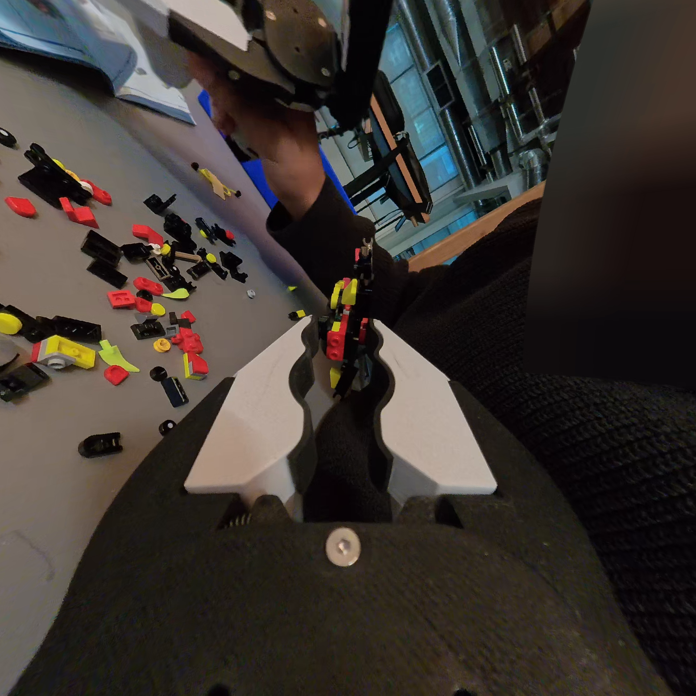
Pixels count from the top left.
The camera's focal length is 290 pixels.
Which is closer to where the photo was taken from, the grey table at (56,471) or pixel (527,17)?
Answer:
the grey table at (56,471)
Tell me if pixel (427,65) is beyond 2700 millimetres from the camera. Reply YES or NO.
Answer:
YES
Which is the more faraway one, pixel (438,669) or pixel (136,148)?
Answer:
pixel (136,148)
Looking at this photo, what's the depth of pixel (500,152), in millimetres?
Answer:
4345 millimetres
